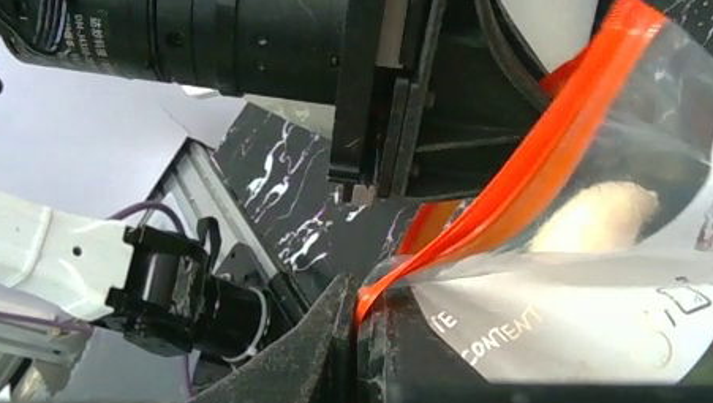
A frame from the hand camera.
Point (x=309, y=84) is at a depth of 21.7 centimeters.
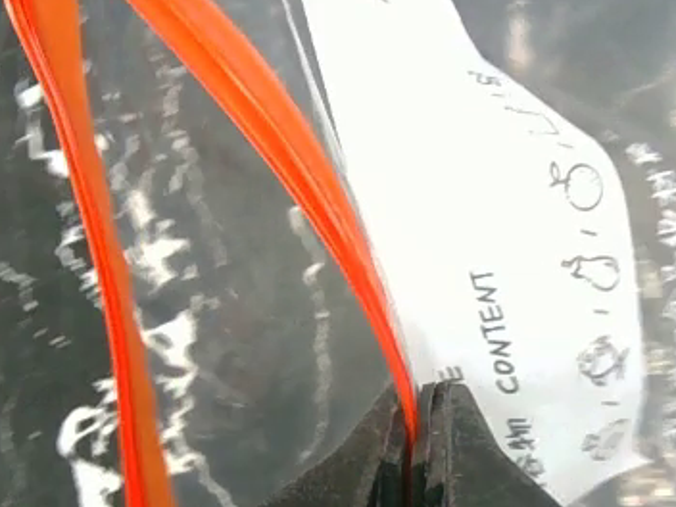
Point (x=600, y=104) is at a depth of 30.4 centimeters.
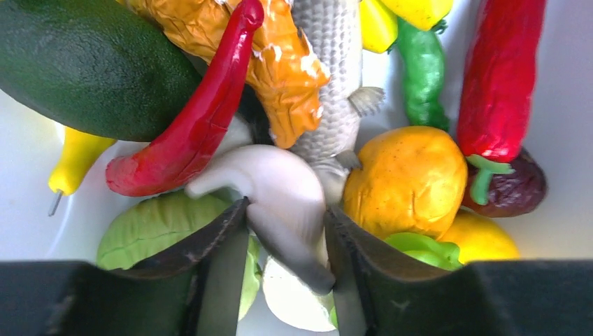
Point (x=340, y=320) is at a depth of 10.3 centimeters.
